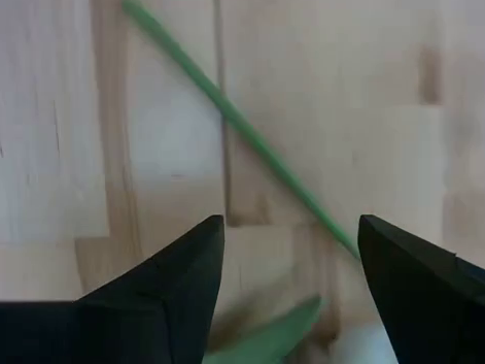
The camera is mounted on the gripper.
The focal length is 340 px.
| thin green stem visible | Yep. |
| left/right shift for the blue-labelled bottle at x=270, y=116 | Blue-labelled bottle not visible. |
